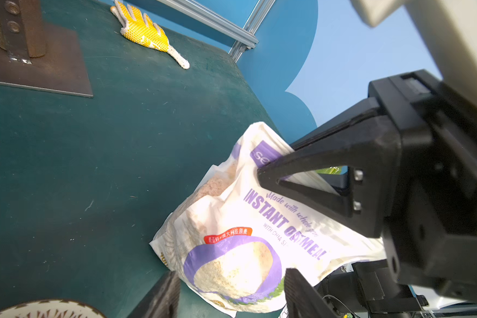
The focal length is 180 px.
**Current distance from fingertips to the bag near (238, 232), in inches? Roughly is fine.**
2 in

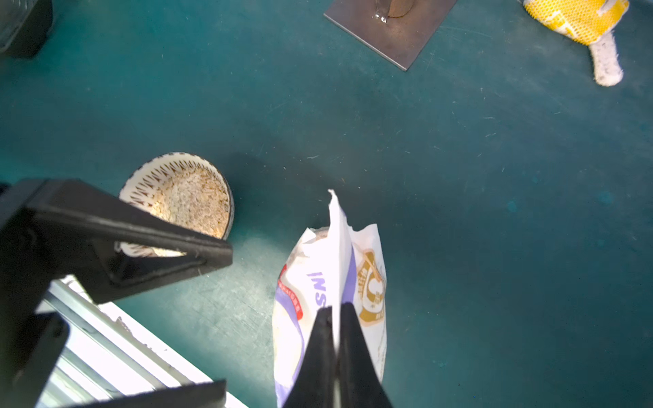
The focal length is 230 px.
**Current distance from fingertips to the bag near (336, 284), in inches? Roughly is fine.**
1 in

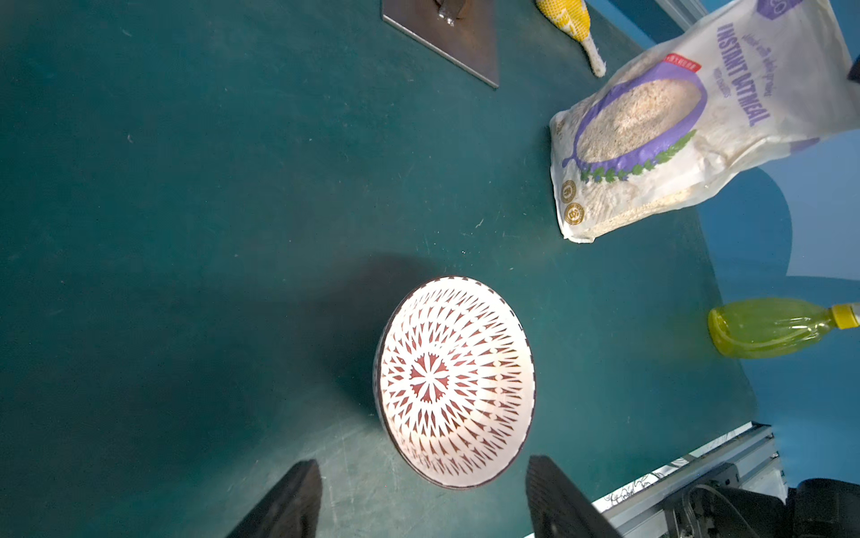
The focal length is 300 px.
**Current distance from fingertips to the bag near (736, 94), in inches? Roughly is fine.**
14 in

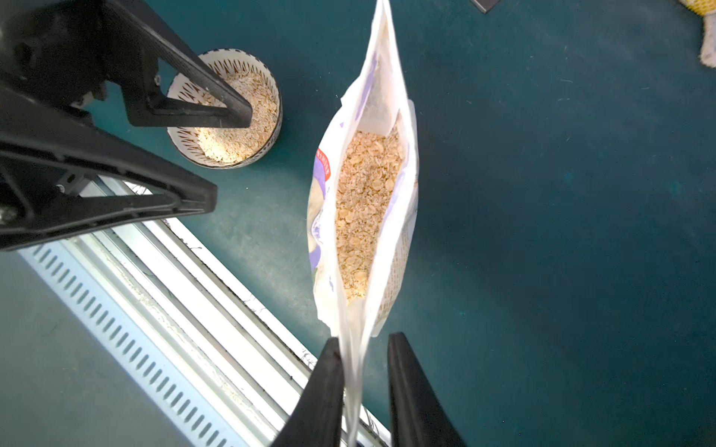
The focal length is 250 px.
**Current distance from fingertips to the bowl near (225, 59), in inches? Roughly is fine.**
11 in

